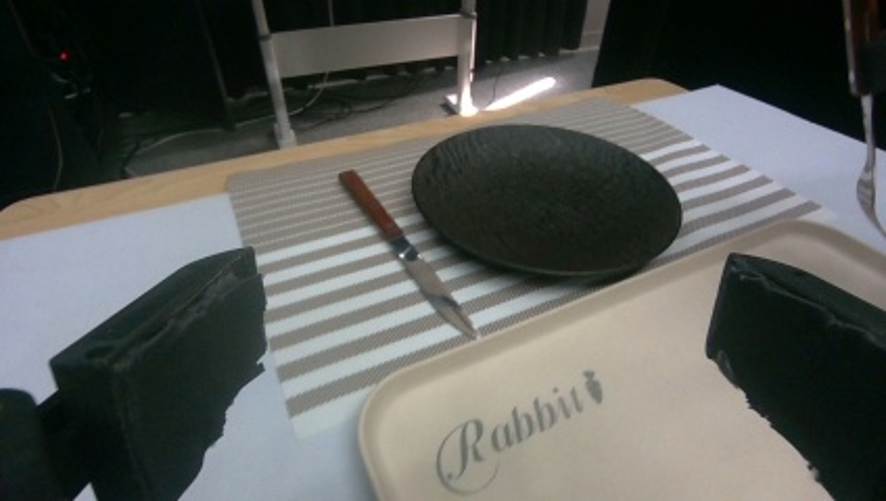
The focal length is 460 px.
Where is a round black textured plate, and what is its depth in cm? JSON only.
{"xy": [533, 193], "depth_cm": 37.8}
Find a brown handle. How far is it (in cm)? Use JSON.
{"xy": [352, 182], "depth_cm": 38.4}
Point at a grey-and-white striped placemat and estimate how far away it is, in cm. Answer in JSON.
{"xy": [356, 326], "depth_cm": 27.8}
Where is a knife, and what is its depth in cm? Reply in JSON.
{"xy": [418, 270], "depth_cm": 31.2}
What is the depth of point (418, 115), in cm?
196.1
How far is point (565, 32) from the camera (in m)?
2.53
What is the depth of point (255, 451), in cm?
21.8
